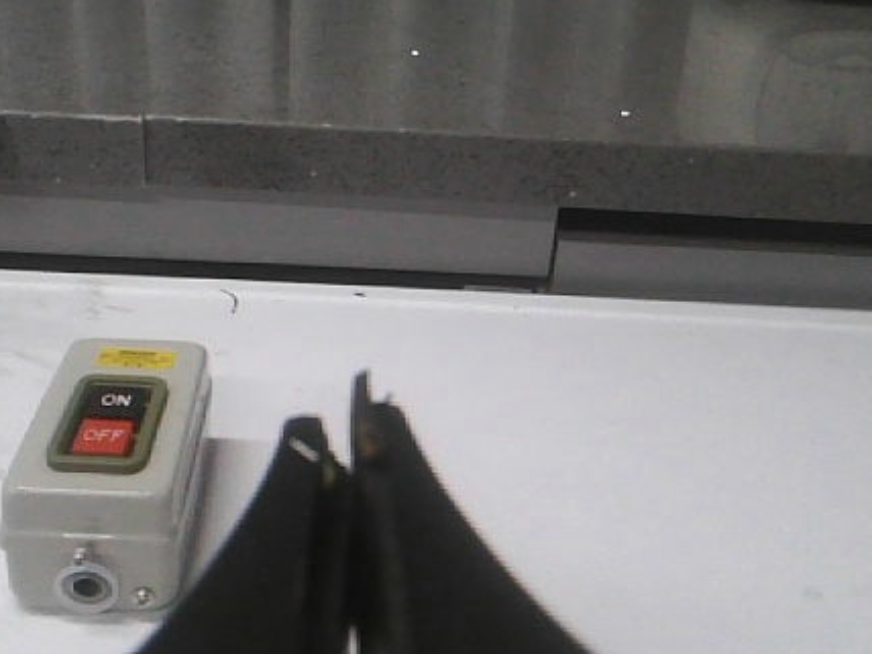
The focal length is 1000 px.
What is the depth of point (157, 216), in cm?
55.5
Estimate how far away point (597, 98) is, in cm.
58.2
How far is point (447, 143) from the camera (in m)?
0.516
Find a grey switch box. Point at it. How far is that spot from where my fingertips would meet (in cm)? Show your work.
Where the fingertips would meet: at (353, 489), depth ≈ 11.7 cm
Grey switch box: at (104, 473), depth ≈ 32.5 cm
Ahead = object depth - fingertip depth = 32.5 - 11.7 = 20.8 cm
Right of the fingertips ≈ -7.5 cm
Down from the fingertips ≈ 5.2 cm
Distance = √(ahead² + right² + down²) = √(20.8² + (-7.5)² + 5.2²) = 22.7 cm
